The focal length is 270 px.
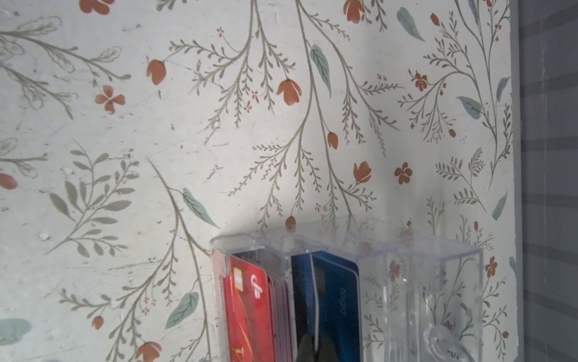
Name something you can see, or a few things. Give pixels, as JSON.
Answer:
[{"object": "clear acrylic box", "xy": [428, 288]}, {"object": "blue credit card", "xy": [338, 300]}]

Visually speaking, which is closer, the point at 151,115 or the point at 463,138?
the point at 151,115

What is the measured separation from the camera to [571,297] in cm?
25.6

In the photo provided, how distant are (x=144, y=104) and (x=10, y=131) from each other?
55 millimetres

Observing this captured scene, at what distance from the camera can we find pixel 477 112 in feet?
0.774

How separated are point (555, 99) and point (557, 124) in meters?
0.024

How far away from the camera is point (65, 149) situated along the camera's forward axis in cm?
14.3

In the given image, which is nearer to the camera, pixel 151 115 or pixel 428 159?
pixel 151 115

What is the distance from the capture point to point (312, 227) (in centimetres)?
18.4

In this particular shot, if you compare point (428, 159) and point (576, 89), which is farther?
point (576, 89)

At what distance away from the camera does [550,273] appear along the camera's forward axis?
27.3cm

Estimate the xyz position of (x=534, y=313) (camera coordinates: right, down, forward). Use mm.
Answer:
(299, 150, 292)

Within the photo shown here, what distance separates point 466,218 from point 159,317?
0.255 metres

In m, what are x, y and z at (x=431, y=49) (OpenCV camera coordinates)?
(0.117, -0.100, 0.216)

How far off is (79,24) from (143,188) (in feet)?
0.256

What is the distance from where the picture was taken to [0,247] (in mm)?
136

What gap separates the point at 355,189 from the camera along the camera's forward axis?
0.197 metres

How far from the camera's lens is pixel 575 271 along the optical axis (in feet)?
0.822
